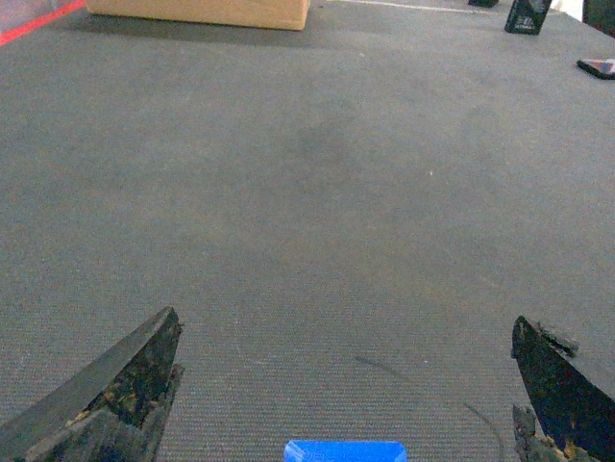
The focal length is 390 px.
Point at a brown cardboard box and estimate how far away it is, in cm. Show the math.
Location: (232, 16)
Opposite edges: (110, 14), (306, 14)
Apparent size = 306 - 110 = 196 px
Physical size ≈ 40.4 cm
Distance = focal length * physical size / apparent size = 390 * 40.4 / 196 = 80.4 cm
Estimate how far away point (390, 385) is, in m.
0.240
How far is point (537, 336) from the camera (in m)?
0.090
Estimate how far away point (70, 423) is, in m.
0.062
